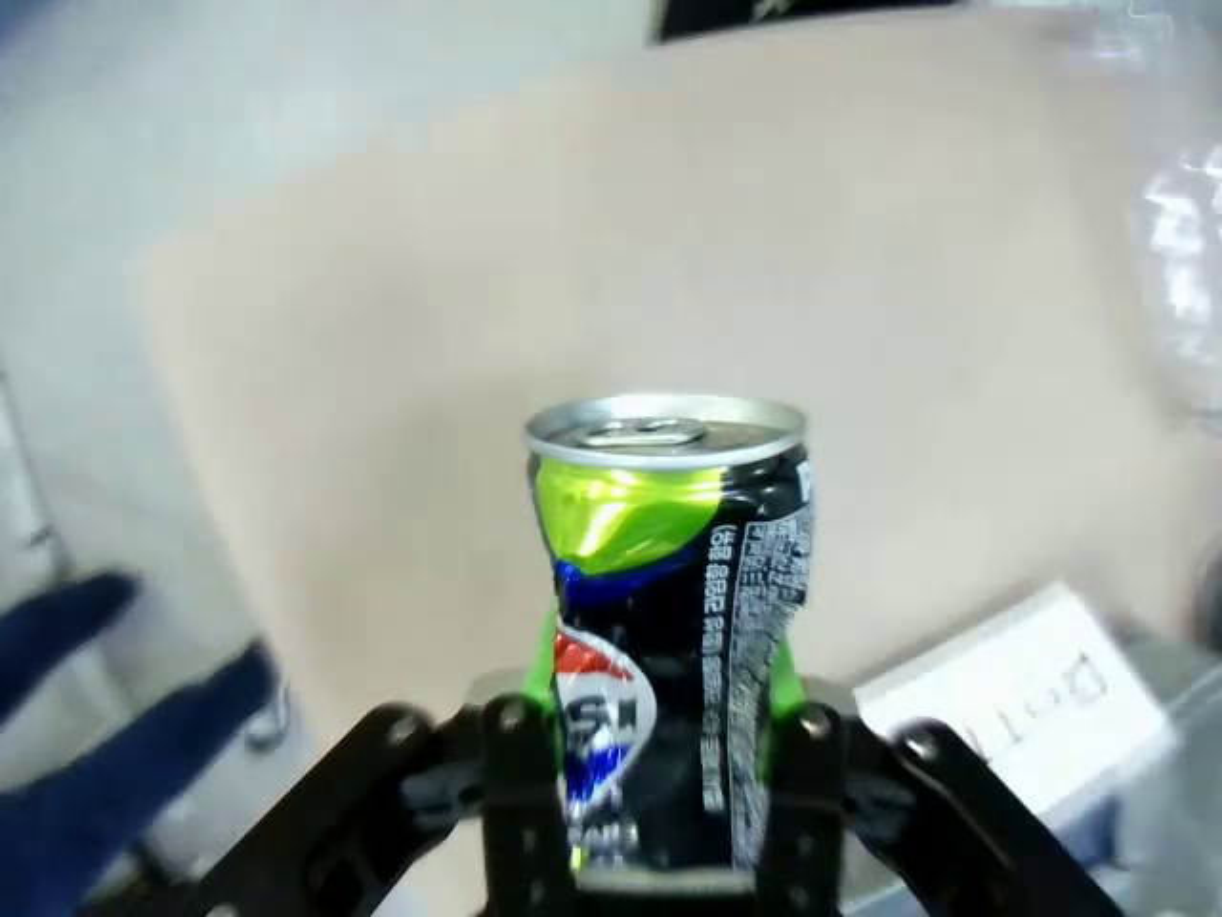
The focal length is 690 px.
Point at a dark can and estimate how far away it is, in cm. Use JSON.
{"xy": [673, 497], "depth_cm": 10.7}
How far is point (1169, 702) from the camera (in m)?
0.234
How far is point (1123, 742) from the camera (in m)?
0.227
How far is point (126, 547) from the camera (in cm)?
111.4
